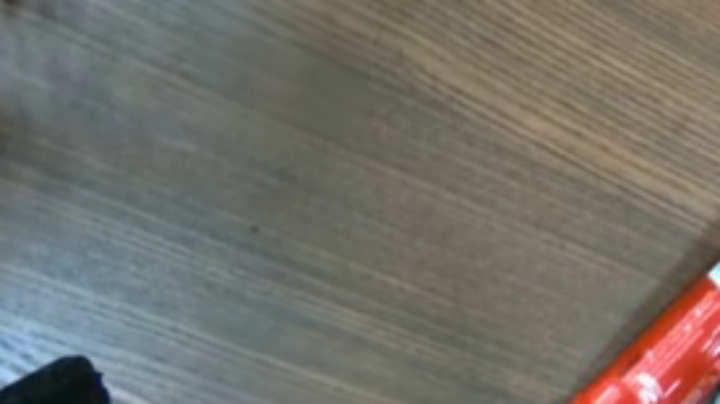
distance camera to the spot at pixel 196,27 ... 0.256 meters
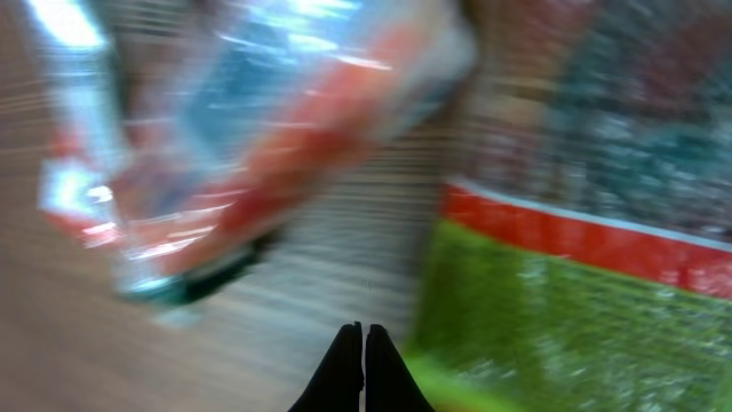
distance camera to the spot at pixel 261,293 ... 0.135 meters
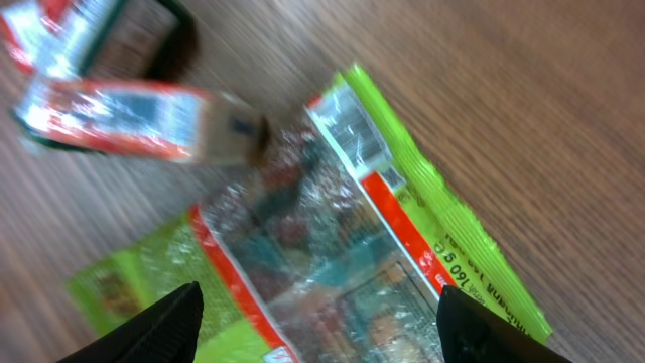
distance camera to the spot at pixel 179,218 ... 0.174 meters
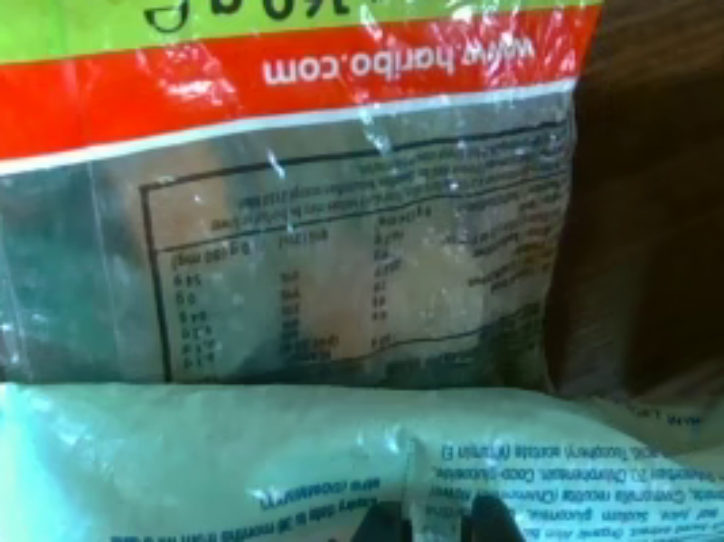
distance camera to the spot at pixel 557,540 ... 0.104 meters
